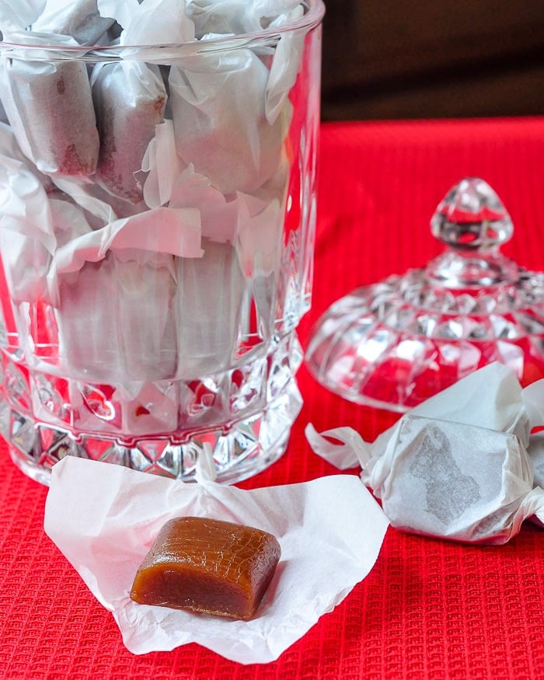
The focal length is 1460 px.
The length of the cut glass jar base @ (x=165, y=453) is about 0.077 m.
